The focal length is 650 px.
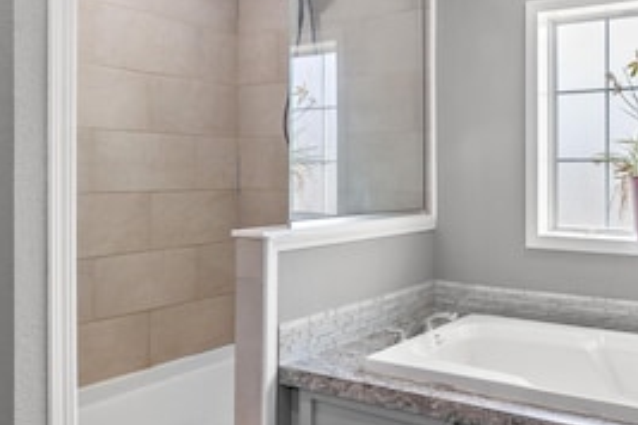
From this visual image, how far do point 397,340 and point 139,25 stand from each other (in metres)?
1.99

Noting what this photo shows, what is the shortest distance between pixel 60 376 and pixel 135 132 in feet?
5.97

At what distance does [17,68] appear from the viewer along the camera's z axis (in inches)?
63.9

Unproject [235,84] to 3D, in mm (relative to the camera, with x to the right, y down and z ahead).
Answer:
(-448, -744, 3853)

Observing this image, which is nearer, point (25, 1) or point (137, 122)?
point (25, 1)

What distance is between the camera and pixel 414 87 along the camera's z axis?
9.70ft

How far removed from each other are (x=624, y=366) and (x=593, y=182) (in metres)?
0.78

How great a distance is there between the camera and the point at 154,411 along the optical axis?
3.36 m

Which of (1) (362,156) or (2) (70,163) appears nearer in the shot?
(2) (70,163)

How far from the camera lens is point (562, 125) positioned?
8.93 ft

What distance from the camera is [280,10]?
3.64 m

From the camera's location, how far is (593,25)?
2605mm

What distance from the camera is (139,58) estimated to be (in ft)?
11.0

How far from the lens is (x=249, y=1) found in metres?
3.79

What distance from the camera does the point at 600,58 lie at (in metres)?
2.60

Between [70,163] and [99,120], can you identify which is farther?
[99,120]

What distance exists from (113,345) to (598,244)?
2.24 m

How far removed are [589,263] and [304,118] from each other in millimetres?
1324

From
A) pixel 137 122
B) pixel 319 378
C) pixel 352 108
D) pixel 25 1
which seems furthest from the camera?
pixel 137 122

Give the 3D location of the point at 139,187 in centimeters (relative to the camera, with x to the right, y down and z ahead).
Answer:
(-83, -13, 337)

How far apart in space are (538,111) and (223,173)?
72.1 inches

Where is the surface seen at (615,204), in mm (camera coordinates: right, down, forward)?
(1261, -36, 2599)

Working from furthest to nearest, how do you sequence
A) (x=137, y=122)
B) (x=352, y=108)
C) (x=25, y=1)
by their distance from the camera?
(x=137, y=122), (x=352, y=108), (x=25, y=1)
